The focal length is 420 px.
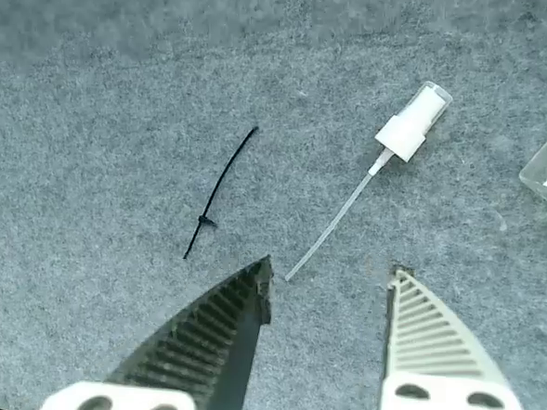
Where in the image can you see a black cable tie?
[214,191]

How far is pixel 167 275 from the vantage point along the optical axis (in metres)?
0.32

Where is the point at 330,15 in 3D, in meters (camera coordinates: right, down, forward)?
(0.034, -0.114, 0.252)

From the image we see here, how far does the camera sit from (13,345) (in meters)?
0.39

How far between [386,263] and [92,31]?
0.894 ft

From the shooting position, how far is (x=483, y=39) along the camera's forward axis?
0.731 feet

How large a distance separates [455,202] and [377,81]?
0.08 meters

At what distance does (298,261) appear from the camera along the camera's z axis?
0.27m

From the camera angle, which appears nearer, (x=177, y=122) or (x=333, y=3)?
(x=333, y=3)

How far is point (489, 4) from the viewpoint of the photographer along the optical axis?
22.0 cm

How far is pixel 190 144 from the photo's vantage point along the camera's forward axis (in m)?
0.30

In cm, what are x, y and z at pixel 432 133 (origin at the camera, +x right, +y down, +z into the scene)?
(9.0, -4.1, 23.7)

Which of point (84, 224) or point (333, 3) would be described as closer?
point (333, 3)

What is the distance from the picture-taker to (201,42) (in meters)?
0.29

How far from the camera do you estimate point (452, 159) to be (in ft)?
0.77

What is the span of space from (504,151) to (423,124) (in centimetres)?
4.5

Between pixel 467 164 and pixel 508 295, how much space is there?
0.247 ft
